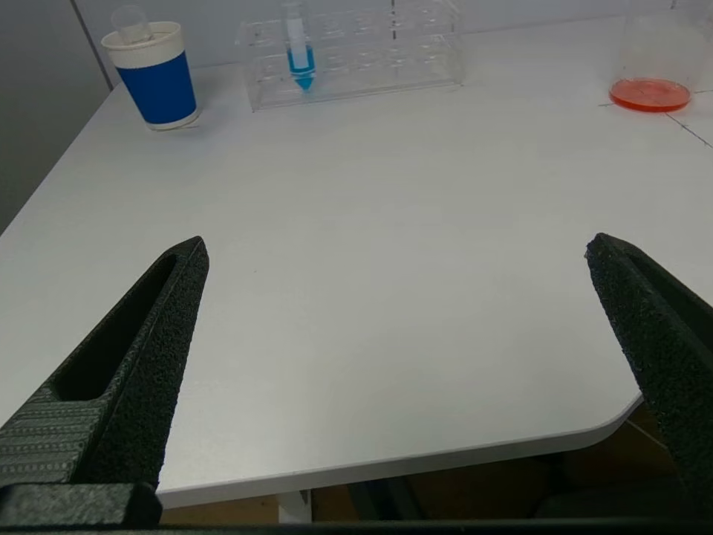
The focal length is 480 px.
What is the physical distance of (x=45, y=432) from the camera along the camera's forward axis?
71mm

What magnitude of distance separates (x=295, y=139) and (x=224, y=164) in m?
0.07

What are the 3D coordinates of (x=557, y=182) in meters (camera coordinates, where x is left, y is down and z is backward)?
(-0.159, -0.067, -0.374)

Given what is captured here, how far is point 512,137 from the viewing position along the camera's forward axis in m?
0.43

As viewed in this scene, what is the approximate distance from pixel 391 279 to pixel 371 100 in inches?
10.93

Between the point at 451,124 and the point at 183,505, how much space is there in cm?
38.4

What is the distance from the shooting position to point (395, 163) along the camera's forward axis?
41.9cm

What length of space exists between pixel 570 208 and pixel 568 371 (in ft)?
0.48

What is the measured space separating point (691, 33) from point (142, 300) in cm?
49.7

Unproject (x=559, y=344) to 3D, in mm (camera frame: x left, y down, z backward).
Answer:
(-113, 43, -264)

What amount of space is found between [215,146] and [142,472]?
44.0 cm

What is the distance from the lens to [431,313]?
0.957ft

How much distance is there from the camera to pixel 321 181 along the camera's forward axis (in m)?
0.41

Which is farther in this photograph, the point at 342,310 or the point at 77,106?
the point at 77,106

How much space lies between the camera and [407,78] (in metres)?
0.55

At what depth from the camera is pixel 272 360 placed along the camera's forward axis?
280 mm

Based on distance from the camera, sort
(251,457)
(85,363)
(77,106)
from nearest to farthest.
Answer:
(85,363) < (251,457) < (77,106)

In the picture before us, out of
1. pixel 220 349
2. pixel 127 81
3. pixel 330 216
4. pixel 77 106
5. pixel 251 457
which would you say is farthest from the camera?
pixel 77 106

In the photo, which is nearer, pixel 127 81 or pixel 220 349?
pixel 220 349

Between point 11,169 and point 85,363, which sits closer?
point 85,363

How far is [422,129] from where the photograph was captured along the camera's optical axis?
45.9 centimetres

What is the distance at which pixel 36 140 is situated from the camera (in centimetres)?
80.1

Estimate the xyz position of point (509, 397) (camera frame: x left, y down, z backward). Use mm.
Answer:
(-79, 67, -245)
